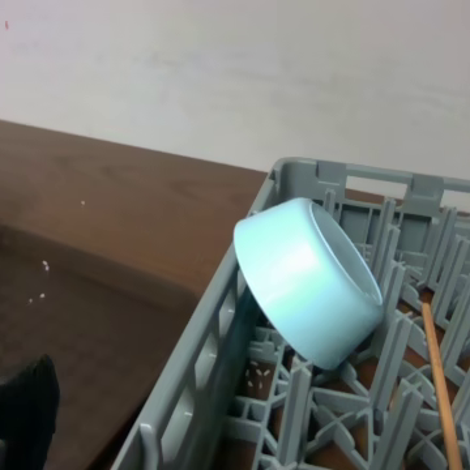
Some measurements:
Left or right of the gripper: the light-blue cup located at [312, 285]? Right.
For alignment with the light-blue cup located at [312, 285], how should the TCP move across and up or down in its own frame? 2.2 cm to the right, 5.5 cm down.
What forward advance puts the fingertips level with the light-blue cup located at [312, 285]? About 13.3 cm.
